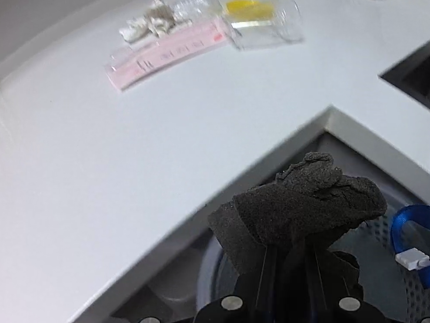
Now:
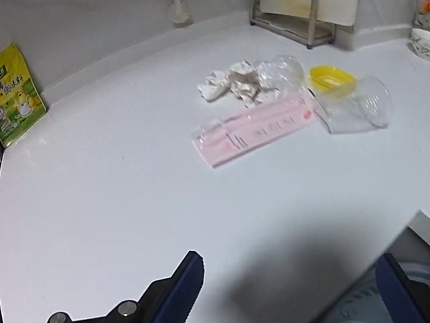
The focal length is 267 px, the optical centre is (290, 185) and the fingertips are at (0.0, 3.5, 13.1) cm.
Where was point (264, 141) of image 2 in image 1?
[170, 62]
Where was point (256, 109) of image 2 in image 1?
[166, 38]
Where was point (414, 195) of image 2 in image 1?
[325, 92]
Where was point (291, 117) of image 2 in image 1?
[200, 40]
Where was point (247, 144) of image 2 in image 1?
[153, 66]
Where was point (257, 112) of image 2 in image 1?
[167, 40]
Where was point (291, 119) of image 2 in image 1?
[201, 41]
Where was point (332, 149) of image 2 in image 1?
[239, 63]
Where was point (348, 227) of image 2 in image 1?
[243, 122]
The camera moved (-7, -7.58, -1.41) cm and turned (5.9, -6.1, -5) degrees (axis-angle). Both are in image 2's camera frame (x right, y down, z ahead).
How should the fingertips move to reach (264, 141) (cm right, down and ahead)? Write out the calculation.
In image 1: (170, 62)
Lens distortion: too large to triangulate
Depth ≈ 31.5 cm
Right of the camera = (x - centre x) × depth / focal length = (264 - 290) × 31.5 / 267 = -3.1 cm
Down from the camera = (y - centre y) × depth / focal length = (141 - 185) × 31.5 / 267 = -5.2 cm
From the fingertips = (right, down, depth) - fingertips = (-3.1, -5.2, 31.5) - (0.0, 3.5, 13.1) = (-3.1, -8.7, 18.4) cm
Between the fingers? no
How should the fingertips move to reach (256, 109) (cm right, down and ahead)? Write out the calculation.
In image 1: (166, 38)
Lens distortion: too large to triangulate
Depth ≈ 32.3 cm
Right of the camera ≈ -4.3 cm
Down from the camera ≈ -9.5 cm
From the fingertips = (right, down, depth) - fingertips = (-4.3, -9.5, 32.3) - (0.0, 3.5, 13.1) = (-4.3, -13.0, 19.2) cm
Between the fingers? no
